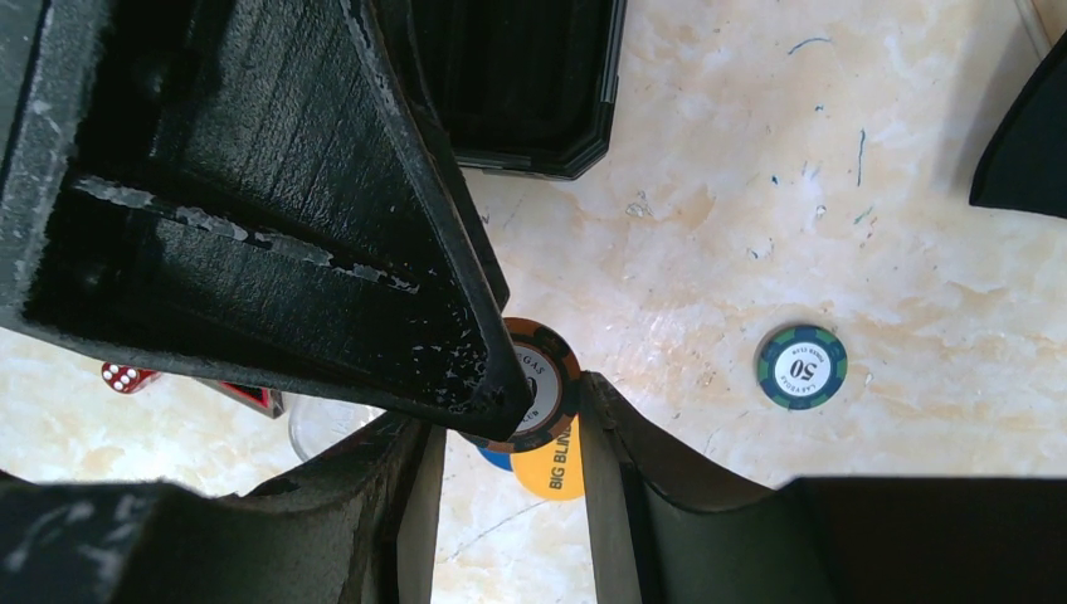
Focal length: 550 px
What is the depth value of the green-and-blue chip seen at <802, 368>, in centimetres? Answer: 25.3 centimetres.
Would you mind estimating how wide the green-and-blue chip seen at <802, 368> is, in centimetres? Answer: 4.1 centimetres.
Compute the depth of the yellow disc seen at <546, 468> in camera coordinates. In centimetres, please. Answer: 26.2 centimetres.
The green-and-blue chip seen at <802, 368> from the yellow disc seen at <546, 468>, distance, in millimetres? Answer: 129 millimetres.
